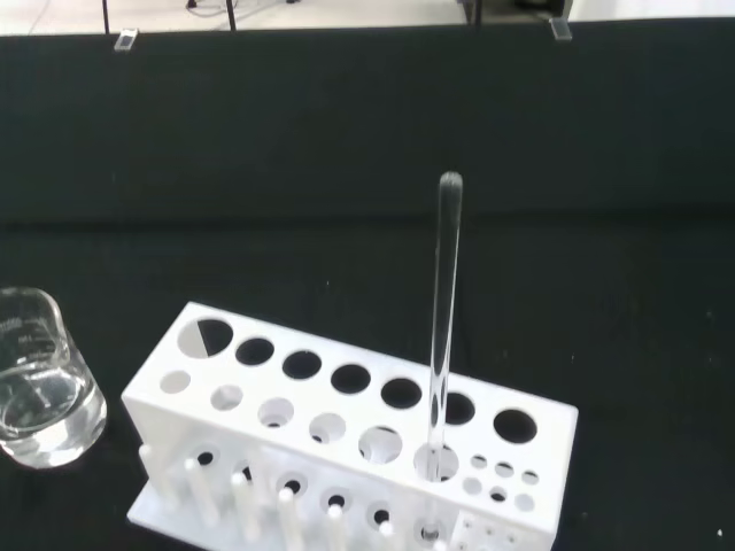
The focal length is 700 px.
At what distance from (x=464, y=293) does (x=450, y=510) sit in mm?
189

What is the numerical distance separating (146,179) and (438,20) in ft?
6.53

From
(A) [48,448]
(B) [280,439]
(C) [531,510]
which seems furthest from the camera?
(A) [48,448]

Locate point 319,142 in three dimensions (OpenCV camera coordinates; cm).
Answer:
(-4.9, -12.7, 66.6)

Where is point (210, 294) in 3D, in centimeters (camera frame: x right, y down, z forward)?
(-12.2, 1.4, 53.4)

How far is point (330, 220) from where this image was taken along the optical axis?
58.9 cm

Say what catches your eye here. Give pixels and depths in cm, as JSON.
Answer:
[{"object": "rod", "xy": [445, 311], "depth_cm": 27.7}]

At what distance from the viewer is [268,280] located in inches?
21.37

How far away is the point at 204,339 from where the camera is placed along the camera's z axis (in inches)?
16.58

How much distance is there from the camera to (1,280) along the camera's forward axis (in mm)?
548

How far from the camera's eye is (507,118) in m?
0.69

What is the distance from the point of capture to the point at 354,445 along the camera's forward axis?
34.5cm

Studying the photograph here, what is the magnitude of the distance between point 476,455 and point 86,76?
0.62 meters

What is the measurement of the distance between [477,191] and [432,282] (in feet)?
0.39

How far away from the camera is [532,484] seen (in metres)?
0.33

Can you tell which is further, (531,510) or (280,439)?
(280,439)

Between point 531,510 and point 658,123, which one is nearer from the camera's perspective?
point 531,510

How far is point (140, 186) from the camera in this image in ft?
2.05
